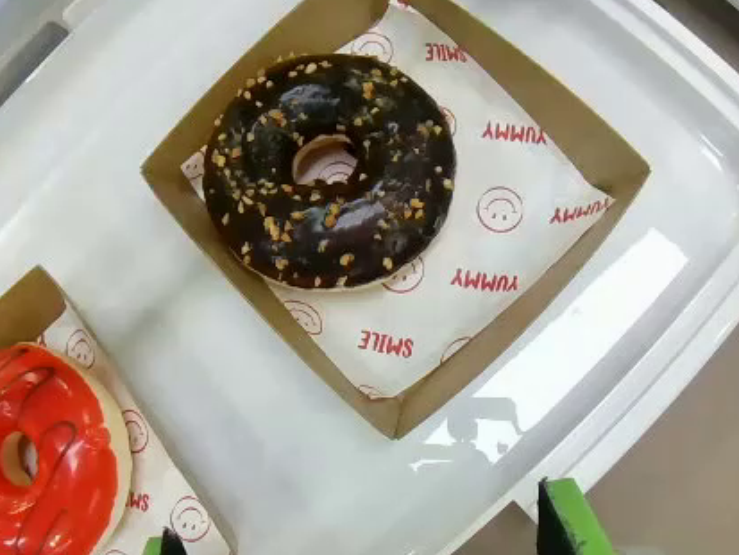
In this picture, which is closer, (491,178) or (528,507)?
(528,507)

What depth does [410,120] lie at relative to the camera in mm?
229

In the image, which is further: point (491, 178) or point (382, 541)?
point (491, 178)

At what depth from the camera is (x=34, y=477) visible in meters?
0.232

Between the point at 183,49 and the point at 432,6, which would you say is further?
the point at 183,49

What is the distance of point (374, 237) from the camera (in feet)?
0.724

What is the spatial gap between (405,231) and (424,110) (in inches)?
1.84

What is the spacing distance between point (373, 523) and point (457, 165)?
0.461ft

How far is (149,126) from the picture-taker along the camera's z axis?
0.891 ft

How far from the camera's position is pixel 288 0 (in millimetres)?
275

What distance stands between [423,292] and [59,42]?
21.4 centimetres

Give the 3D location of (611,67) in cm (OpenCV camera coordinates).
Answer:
(10.1, -8.7, 24.7)

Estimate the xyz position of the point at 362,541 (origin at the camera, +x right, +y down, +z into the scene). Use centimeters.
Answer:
(-0.1, 9.7, 22.6)

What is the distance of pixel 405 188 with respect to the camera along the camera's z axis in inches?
8.79

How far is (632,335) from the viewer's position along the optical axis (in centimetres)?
22.9

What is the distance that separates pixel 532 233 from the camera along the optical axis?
0.244 meters

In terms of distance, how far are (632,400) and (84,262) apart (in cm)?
22.7

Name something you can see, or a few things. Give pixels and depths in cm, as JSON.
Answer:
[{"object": "paper liner", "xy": [512, 212], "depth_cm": 24.6}, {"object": "red-glazed donut", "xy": [31, 453], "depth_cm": 23.7}]
